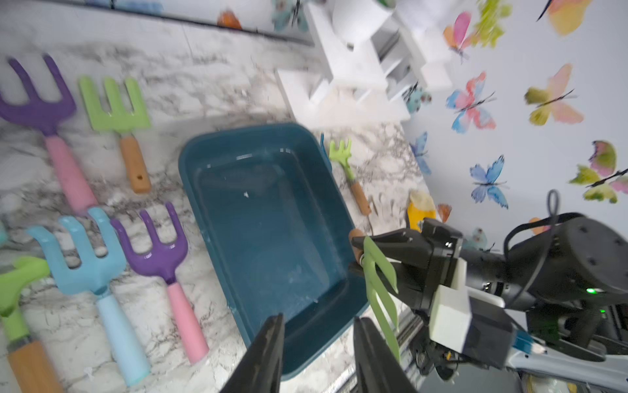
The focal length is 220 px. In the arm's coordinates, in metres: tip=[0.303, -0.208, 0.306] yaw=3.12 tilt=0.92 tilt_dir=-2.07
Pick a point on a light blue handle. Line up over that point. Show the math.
Light blue handle: at (127, 349)
Spot straight below the gripper: (223, 293)
Offset right in the image: about -0.093 m
Offset up in the image: about -0.058 m
Image right, in the arm's axes = (cos(yaw), sin(yaw)) = (cos(3.12), sin(3.12)) = (-1.000, 0.022)
Image up, in the arm's axes = (-sin(yaw), cos(yaw)) = (-0.022, -1.000)
Move = offset right * image right + offset up * image up = -0.093 * (-1.000, 0.022) + (-0.058) * (-0.022, -1.000) = (0.094, 0.056) m
Target = tip + move = (0.303, -0.208) + (0.094, 0.056) = (0.397, -0.152) m
Length of the move = sqrt(0.094^2 + 0.056^2) = 0.109 m
Lined up to begin with (within 0.02 m)? 0.109 >= 0.02, so no
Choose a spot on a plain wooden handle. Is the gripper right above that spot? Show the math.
Plain wooden handle: at (129, 146)
Spot straight below the gripper: (223, 293)
Offset right in the image: about -0.140 m
Offset up in the image: about 0.187 m
Image right, in the arm's axes = (cos(yaw), sin(yaw)) = (cos(3.12), sin(3.12)) = (-1.000, 0.022)
Image up, in the arm's axes = (-sin(yaw), cos(yaw)) = (-0.022, -1.000)
Move = offset right * image right + offset up * image up = -0.140 * (-1.000, 0.022) + 0.187 * (-0.022, -1.000) = (0.136, -0.190) m
Target = tip + move = (0.303, -0.208) + (0.136, -0.190) = (0.439, -0.398) m
Length of the move = sqrt(0.136^2 + (-0.190)^2) = 0.234 m
Lined up (within 0.02 m)? 0.234 >= 0.02, so no
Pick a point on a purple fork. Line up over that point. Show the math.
Purple fork: at (160, 261)
Spot straight below the gripper: (223, 293)
Offset right in the image: about -0.078 m
Offset up in the image: about 0.040 m
Image right, in the arm's axes = (cos(yaw), sin(yaw)) = (cos(3.12), sin(3.12)) = (-1.000, 0.022)
Image up, in the arm's axes = (-sin(yaw), cos(yaw)) = (-0.022, -1.000)
Move = offset right * image right + offset up * image up = -0.078 * (-1.000, 0.022) + 0.040 * (-0.022, -1.000) = (0.077, -0.042) m
Target = tip + move = (0.303, -0.208) + (0.077, -0.042) = (0.380, -0.250) m
Length of the move = sqrt(0.077^2 + (-0.042)^2) = 0.088 m
Lined up to begin with (within 0.02 m)? 0.088 >= 0.02, so no
